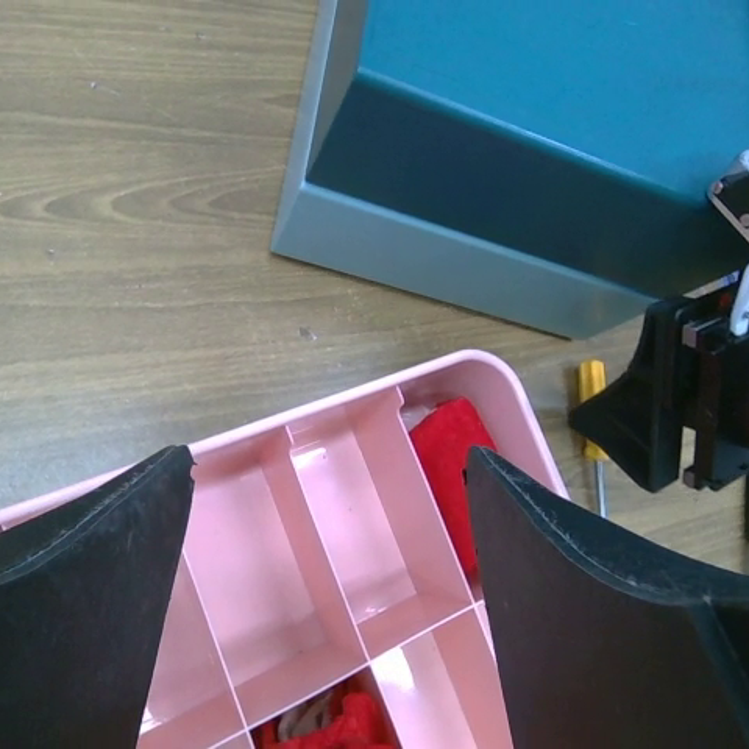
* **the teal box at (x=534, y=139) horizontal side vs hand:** right
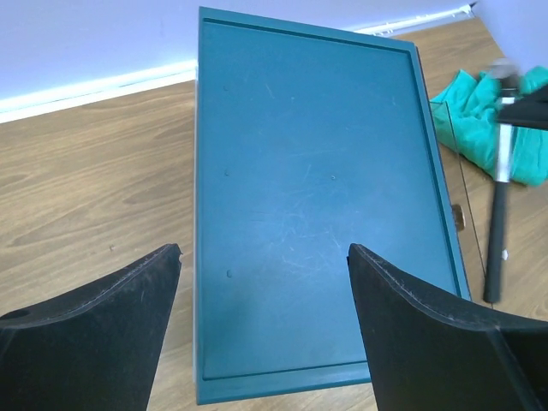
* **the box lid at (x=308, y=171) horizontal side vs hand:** right
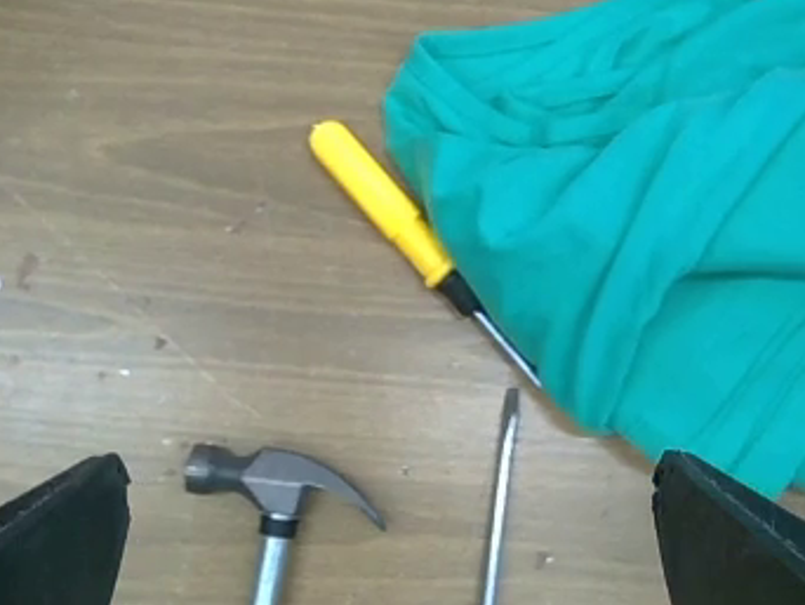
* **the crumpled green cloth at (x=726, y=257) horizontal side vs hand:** right
